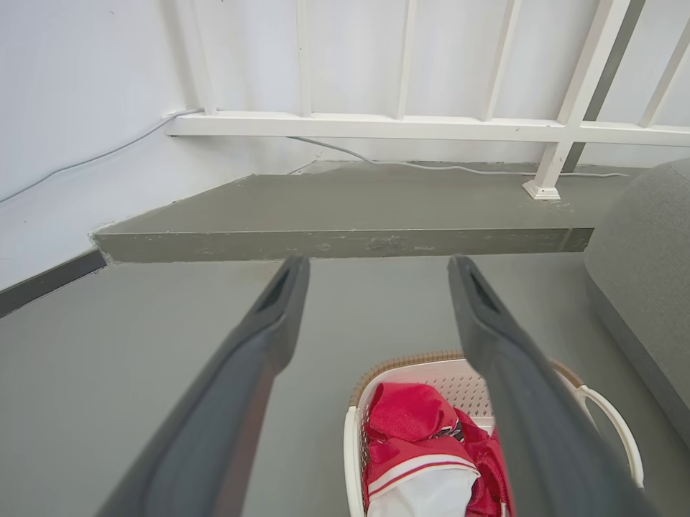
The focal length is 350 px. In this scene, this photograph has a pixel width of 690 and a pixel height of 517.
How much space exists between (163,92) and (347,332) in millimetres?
562

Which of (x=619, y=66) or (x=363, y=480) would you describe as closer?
(x=363, y=480)

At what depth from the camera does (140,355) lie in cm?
59.7

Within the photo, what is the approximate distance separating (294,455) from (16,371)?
0.47m

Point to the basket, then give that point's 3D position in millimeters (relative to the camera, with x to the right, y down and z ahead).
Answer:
(410, 373), at (81, 144, 441)

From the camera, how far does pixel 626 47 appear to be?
0.81 metres

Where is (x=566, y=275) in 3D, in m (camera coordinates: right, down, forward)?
(0.482, 0.037, 0.741)

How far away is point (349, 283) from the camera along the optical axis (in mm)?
724

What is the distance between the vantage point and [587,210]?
0.82 m

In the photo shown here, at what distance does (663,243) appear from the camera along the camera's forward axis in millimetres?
450

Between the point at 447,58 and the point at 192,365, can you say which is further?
the point at 447,58

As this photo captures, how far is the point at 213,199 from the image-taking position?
0.82 m

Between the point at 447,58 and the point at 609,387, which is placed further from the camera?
the point at 447,58

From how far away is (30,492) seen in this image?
446 millimetres

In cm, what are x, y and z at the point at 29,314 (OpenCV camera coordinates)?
(-57.2, 10.2, 65.5)

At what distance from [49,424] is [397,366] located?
1.638ft

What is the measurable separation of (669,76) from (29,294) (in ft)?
4.50

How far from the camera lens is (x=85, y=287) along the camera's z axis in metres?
0.71
